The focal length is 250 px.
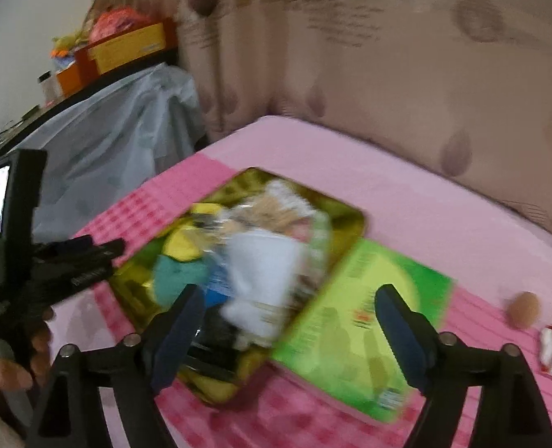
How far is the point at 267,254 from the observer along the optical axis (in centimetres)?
17.5

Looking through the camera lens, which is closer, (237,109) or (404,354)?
(404,354)

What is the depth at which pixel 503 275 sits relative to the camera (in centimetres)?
22.1

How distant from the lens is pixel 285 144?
465 millimetres

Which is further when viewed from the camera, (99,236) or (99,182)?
(99,182)

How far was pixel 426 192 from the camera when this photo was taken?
33.8 centimetres

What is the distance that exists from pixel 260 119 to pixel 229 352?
51.8 cm

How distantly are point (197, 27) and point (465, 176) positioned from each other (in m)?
0.628

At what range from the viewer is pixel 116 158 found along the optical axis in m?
0.690

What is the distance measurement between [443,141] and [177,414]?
494 mm

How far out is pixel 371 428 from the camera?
0.480 ft

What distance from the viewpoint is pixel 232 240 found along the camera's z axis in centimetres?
20.1

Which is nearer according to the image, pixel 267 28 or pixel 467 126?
pixel 467 126

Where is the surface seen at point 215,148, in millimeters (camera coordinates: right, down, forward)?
(-121, -150, 481)

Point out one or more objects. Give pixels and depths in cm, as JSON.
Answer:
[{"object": "white cloth", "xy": [264, 277], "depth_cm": 17.1}, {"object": "gold tray", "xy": [349, 220], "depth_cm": 27.6}]

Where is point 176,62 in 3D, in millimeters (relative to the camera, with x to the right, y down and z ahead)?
(-360, -564, 708)

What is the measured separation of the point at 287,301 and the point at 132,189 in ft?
2.489

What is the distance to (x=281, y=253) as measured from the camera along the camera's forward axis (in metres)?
0.173
